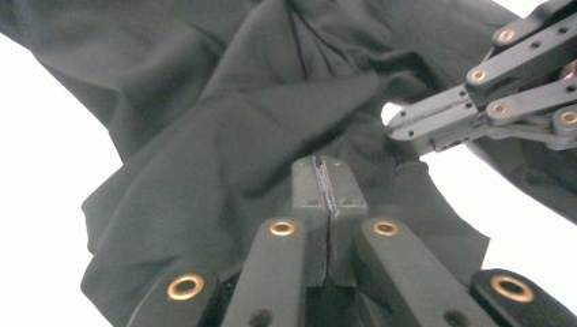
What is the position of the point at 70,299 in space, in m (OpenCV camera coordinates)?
(-0.073, 0.045, 0.098)

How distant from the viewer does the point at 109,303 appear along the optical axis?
8.1 centimetres

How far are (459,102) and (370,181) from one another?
0.052 m

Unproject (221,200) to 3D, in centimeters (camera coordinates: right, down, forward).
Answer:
(-2.3, 1.3, 10.2)

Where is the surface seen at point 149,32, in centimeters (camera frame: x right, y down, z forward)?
(-7.4, -7.0, 15.5)

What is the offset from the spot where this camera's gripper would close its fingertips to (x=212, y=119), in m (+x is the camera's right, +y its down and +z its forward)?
(-0.041, -0.026, 0.009)

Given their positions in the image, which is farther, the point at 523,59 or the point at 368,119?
the point at 368,119

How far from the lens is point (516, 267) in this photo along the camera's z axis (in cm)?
15.2

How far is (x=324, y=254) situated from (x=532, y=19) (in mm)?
140

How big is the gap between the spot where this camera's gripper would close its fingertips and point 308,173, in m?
0.019

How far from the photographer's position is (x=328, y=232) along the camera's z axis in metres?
0.080

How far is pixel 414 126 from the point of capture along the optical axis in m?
0.133

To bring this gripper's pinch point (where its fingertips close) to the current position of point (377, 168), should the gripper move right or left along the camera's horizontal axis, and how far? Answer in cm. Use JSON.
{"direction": "right", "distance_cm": 3.4}

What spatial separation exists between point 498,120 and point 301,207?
0.338 ft

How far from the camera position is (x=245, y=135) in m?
0.124

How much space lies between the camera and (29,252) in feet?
0.337

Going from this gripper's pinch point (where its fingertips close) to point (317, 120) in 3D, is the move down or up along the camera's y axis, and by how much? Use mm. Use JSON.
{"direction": "up", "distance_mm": 28}

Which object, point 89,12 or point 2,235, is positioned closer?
point 2,235

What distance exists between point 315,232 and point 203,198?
1.66 inches

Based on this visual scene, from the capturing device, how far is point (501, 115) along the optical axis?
0.124m

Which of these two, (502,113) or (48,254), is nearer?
(48,254)

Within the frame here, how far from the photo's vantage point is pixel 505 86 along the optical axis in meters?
0.130

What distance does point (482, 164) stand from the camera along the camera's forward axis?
182 mm

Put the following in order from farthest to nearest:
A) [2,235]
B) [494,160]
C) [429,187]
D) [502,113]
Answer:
[494,160] > [429,187] > [502,113] > [2,235]

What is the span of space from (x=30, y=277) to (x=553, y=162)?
0.264 m

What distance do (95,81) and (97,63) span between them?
1.2cm

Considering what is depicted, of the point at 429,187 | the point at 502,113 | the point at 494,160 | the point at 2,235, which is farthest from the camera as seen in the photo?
the point at 494,160
